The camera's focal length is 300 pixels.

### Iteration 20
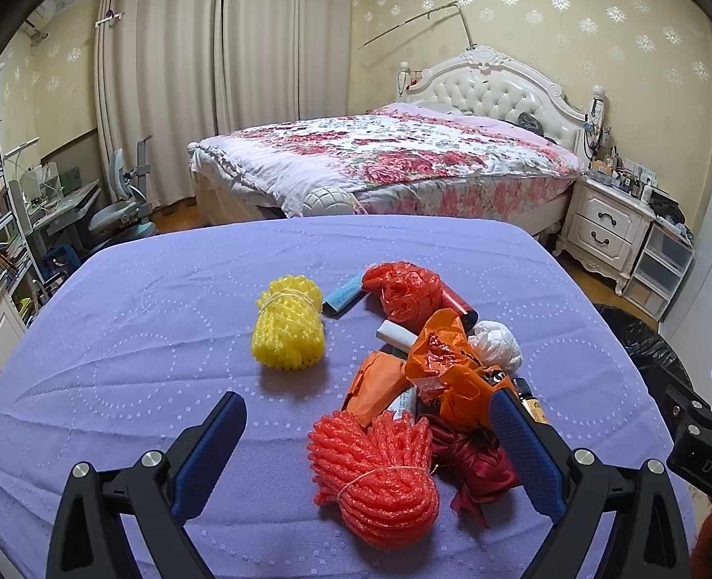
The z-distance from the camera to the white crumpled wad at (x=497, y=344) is 173 mm.
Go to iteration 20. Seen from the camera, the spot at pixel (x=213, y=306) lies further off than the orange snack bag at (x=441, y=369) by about 110 mm.
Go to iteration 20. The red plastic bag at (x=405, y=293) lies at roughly 220 mm from the camera.

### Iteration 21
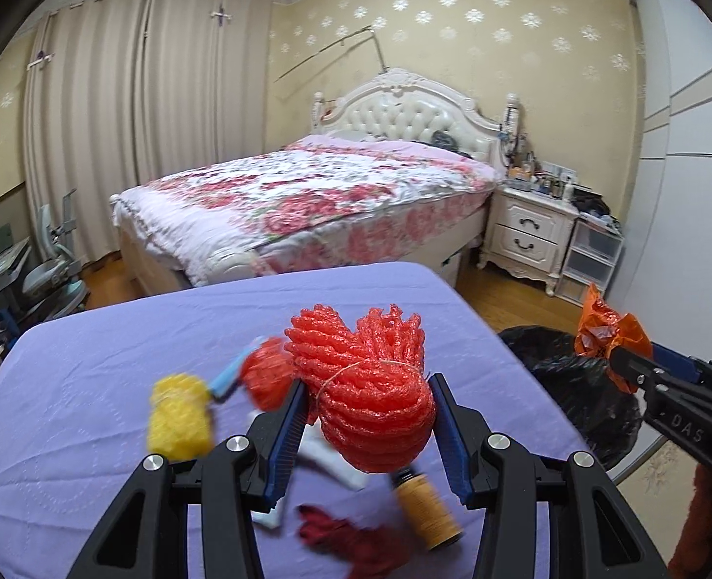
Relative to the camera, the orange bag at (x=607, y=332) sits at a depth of 146 mm.
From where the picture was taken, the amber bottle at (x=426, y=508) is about 138 mm away.
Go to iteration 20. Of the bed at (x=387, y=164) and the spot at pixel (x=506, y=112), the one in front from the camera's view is the bed at (x=387, y=164).
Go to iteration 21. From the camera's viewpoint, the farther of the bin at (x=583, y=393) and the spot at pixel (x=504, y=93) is the spot at pixel (x=504, y=93).
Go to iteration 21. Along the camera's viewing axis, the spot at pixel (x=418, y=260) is 1119 mm out.
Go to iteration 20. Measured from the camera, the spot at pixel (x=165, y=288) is 293 mm away.
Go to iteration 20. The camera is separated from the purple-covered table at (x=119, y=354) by 212 mm.
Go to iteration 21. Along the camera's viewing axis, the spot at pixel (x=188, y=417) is 170 mm out.
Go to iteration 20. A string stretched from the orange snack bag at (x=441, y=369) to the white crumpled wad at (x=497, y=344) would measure 46 mm.
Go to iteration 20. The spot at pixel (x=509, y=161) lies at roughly 898 mm from the camera.
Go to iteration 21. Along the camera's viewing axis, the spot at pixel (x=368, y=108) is 2207 mm out.
